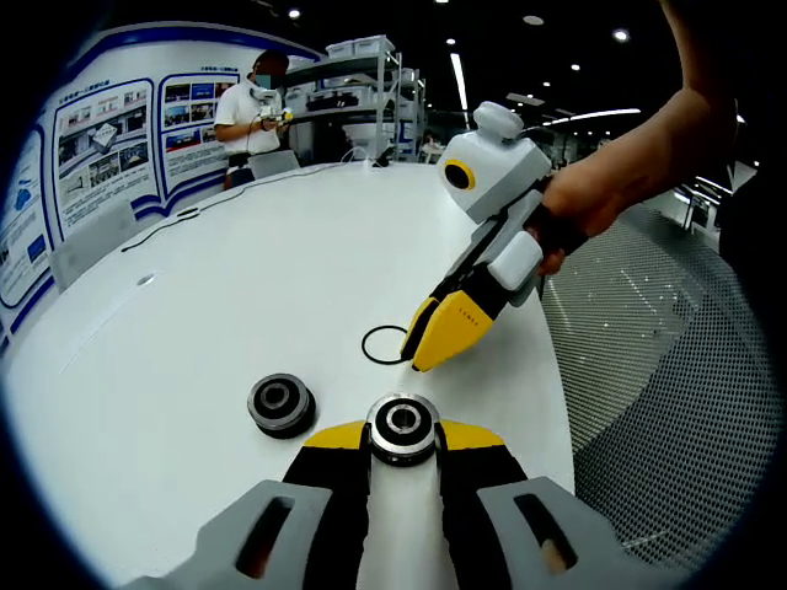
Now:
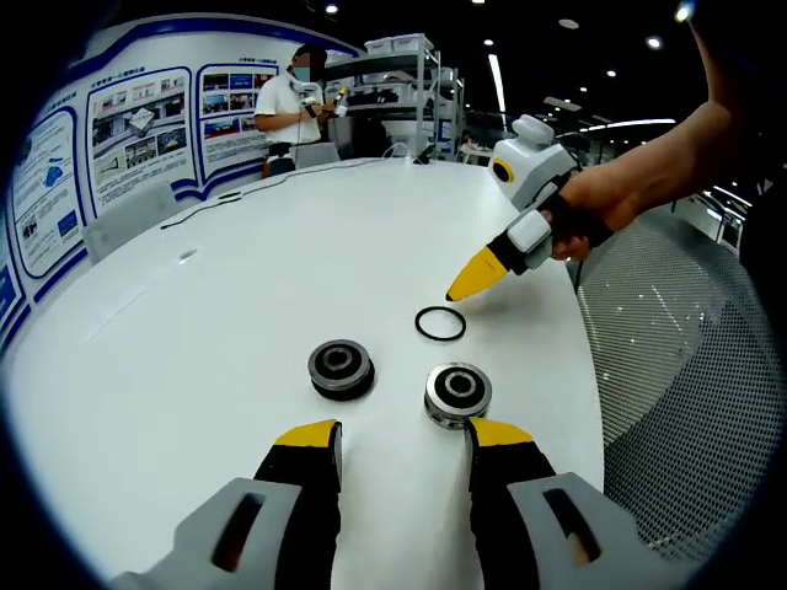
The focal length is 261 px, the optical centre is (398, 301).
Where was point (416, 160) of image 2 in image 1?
[375, 163]
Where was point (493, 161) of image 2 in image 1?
[446, 161]
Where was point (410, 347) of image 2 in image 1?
[356, 374]
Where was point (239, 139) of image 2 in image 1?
[200, 151]
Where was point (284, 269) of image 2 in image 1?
[233, 293]
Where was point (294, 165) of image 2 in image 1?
[253, 175]
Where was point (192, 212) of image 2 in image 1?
[151, 231]
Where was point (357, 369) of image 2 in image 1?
[296, 405]
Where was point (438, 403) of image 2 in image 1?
[382, 440]
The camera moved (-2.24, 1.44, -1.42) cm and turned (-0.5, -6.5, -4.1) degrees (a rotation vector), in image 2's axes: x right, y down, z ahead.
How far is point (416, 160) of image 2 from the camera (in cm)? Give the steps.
Same point in image 1: (375, 163)
Lens distortion: too large to triangulate
Depth by eye ≈ 127.6 cm
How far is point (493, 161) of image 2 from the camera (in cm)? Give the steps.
Same point in image 1: (446, 161)
Lens distortion: too large to triangulate
Depth by eye ≈ 22.2 cm
